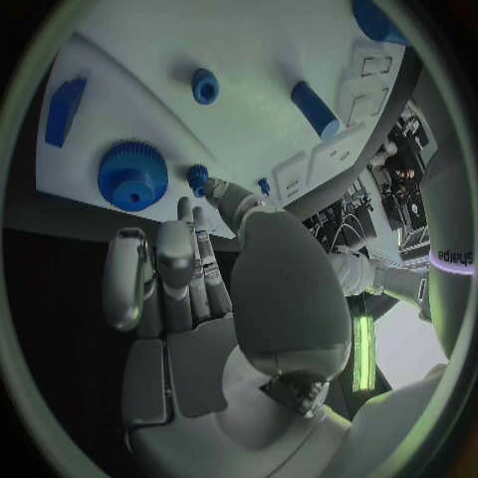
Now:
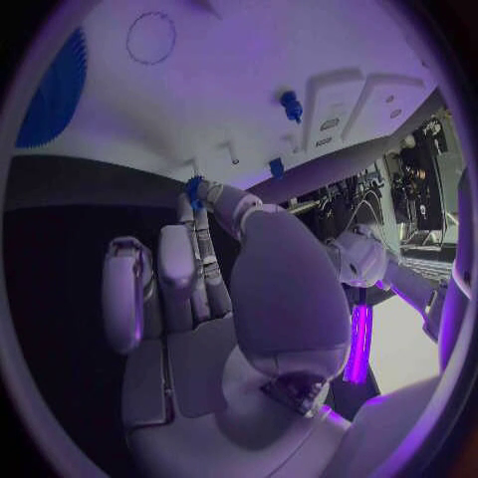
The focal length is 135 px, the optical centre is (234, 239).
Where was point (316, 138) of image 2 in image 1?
[286, 193]
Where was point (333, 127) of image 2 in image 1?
[296, 184]
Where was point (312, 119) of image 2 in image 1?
[279, 185]
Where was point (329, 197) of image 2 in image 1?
[320, 224]
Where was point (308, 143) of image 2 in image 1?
[281, 197]
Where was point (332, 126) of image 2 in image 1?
[295, 184]
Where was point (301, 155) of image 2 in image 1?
[279, 204]
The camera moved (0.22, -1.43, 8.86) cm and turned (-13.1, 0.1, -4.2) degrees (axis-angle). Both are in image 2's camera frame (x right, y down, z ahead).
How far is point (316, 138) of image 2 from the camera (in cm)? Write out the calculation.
In image 1: (286, 193)
Lens distortion: too large to triangulate
Estimated depth ≈ 13.9 cm
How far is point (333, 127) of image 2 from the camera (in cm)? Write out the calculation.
In image 1: (296, 184)
Lens distortion: too large to triangulate
Estimated depth ≈ 11.8 cm
